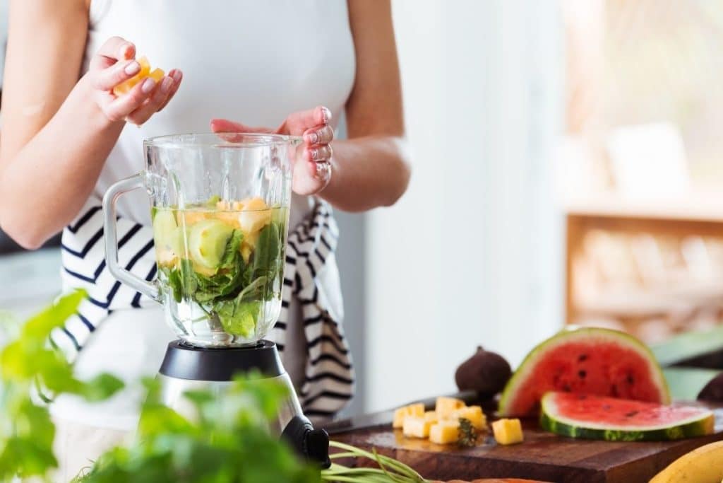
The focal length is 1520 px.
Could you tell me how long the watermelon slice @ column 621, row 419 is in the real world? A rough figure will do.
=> 0.2 meters.
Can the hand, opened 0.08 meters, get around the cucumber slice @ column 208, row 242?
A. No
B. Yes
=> B. Yes
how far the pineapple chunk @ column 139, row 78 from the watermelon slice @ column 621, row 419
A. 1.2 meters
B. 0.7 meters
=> B. 0.7 meters
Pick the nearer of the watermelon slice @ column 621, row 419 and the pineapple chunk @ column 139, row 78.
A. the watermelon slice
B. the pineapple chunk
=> B. the pineapple chunk
